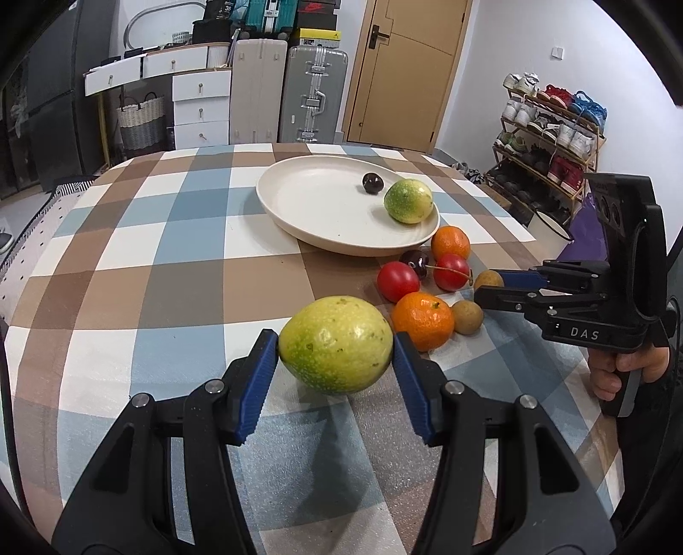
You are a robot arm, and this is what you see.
depth order the point at (x=279, y=51) vs the dark cherry located at (x=372, y=183) - farther:
The point at (x=279, y=51).
cream plate in view:
True.
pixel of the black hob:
Not in frame.
distance camera to the large yellow-green fruit located at (x=336, y=344):
10.3 cm.
distance the point at (x=367, y=268) to the point at (x=432, y=274):
7.0 cm.
